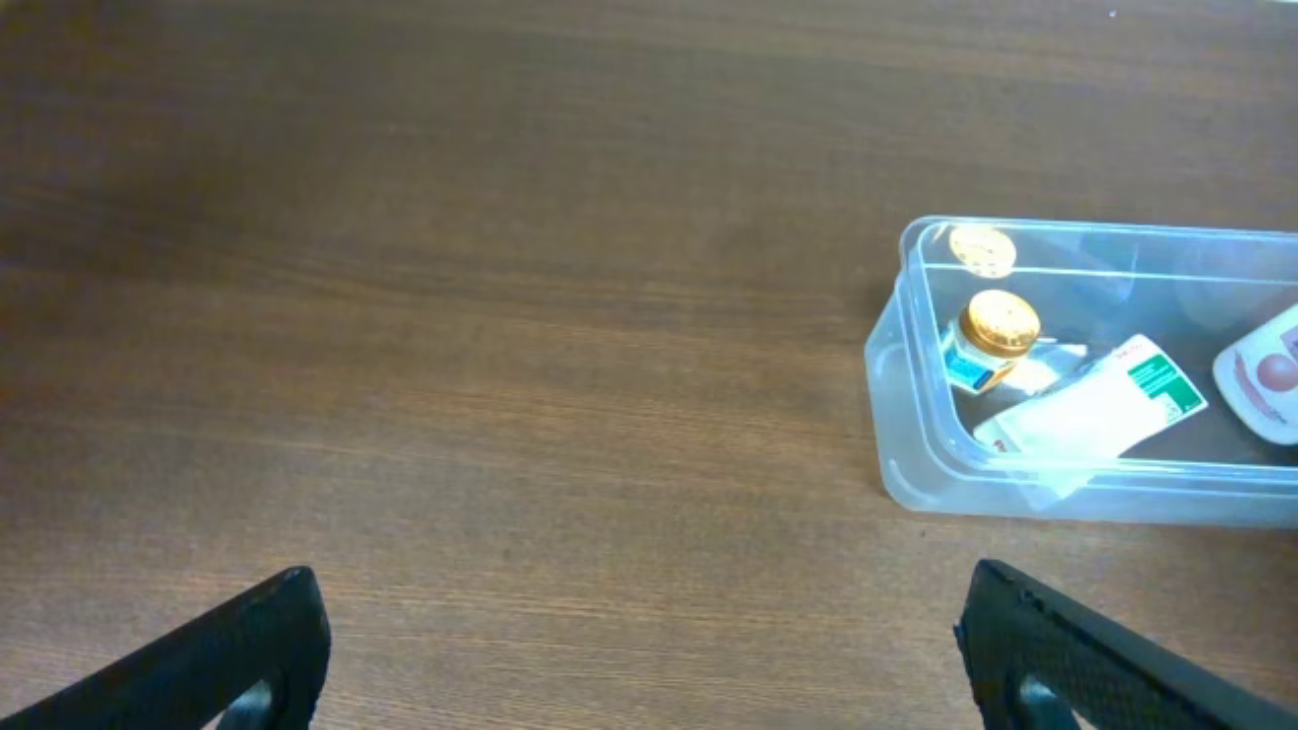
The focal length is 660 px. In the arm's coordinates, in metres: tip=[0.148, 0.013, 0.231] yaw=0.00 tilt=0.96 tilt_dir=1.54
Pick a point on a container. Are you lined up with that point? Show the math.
Container: at (1173, 284)
Spot straight below the gripper: (623, 690)
Error right in the picture ~ 0.296 m
Error up in the picture ~ 0.199 m
Picture right, in the arm's axes = (cos(yaw), sin(yaw)) = (cos(0.00), sin(0.00)) = (1.000, 0.000)
Picture up, in the arm's axes = (-sin(yaw), cos(yaw)) = (0.000, 1.000)
Move = error right * picture right + error up * picture up = 0.296 * (1.000, 0.000) + 0.199 * (0.000, 1.000) = (0.296, 0.199) m
Goal = tip + move = (0.148, 0.013) + (0.296, 0.199) = (0.444, 0.212) m
Distance to move = sqrt(0.296**2 + 0.199**2) = 0.357 m
Lined up (within 0.02 m)? 0.357 >= 0.02, so no
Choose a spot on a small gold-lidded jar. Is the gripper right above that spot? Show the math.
Small gold-lidded jar: at (988, 337)
Spot straight below the gripper: (623, 690)
Error right in the picture ~ 0.190 m
Error up in the picture ~ 0.170 m
Picture right, in the arm's axes = (cos(yaw), sin(yaw)) = (cos(0.00), sin(0.00)) = (1.000, 0.000)
Picture up, in the arm's axes = (-sin(yaw), cos(yaw)) = (0.000, 1.000)
Move = error right * picture right + error up * picture up = 0.190 * (1.000, 0.000) + 0.170 * (0.000, 1.000) = (0.190, 0.170) m
Goal = tip + move = (0.148, 0.013) + (0.190, 0.170) = (0.338, 0.183) m
Distance to move = sqrt(0.190**2 + 0.170**2) = 0.255 m
Lined up (within 0.02 m)? 0.255 >= 0.02, so no
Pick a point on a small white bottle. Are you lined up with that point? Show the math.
Small white bottle: at (1254, 366)
Spot straight below the gripper: (623, 690)
Error right in the picture ~ 0.353 m
Error up in the picture ~ 0.166 m
Picture right, in the arm's axes = (cos(yaw), sin(yaw)) = (cos(0.00), sin(0.00)) = (1.000, 0.000)
Picture up, in the arm's axes = (-sin(yaw), cos(yaw)) = (0.000, 1.000)
Move = error right * picture right + error up * picture up = 0.353 * (1.000, 0.000) + 0.166 * (0.000, 1.000) = (0.353, 0.166) m
Goal = tip + move = (0.148, 0.013) + (0.353, 0.166) = (0.501, 0.179) m
Distance to move = sqrt(0.353**2 + 0.166**2) = 0.390 m
Lined up (within 0.02 m)? 0.390 >= 0.02, so no
